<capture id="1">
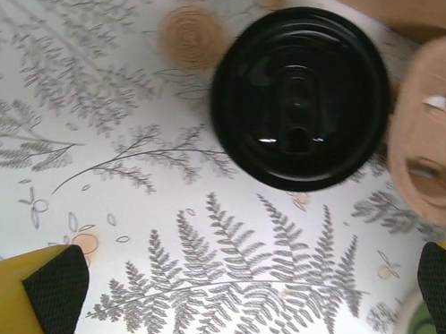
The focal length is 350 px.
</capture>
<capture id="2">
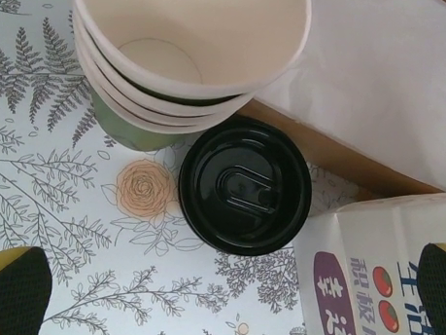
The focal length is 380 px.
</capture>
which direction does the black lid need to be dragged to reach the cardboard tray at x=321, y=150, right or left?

right

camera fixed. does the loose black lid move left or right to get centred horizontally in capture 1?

left

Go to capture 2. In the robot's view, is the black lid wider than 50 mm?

Yes.

